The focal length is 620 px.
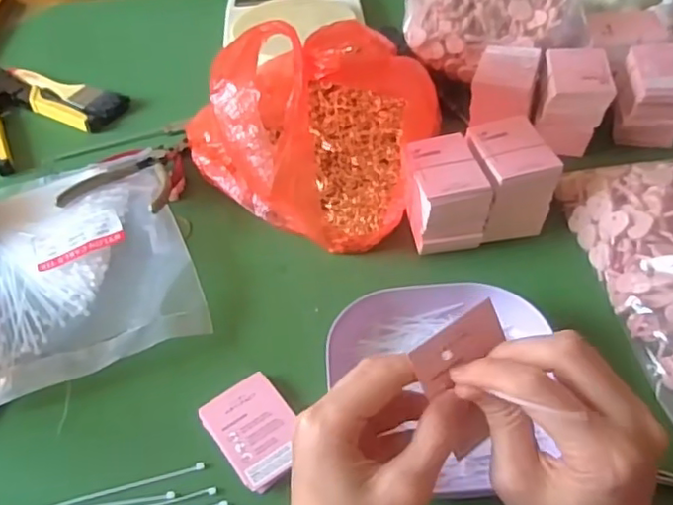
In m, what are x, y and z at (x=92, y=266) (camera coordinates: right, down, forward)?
(-0.190, 0.011, 0.475)

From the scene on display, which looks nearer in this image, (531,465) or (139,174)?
(531,465)

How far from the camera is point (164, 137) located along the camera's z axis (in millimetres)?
615

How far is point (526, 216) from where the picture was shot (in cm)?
48.6

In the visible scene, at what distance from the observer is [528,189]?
18.37 inches

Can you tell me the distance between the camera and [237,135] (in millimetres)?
496

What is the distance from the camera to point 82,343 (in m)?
0.43

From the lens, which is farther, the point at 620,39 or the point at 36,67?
the point at 36,67

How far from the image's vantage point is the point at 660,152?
0.57m

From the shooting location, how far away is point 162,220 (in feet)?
1.63

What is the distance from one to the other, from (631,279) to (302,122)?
246 millimetres

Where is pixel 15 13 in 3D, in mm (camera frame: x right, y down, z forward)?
(-427, -318, 808)

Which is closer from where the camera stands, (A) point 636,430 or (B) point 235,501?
(A) point 636,430

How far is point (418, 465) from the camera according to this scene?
0.26m

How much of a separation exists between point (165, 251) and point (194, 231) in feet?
0.16

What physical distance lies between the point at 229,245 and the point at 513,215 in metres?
0.22

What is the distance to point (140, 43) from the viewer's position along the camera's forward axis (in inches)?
30.16

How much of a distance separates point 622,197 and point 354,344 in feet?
0.76

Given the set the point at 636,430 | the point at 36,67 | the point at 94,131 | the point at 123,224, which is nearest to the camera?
the point at 636,430

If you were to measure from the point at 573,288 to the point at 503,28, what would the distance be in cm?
26.6

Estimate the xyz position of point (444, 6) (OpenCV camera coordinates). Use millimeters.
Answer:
(101, -232, 594)

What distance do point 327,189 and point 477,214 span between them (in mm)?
136

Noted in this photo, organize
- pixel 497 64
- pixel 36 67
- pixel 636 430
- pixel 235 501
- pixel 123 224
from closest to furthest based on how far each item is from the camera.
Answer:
1. pixel 636 430
2. pixel 235 501
3. pixel 123 224
4. pixel 497 64
5. pixel 36 67
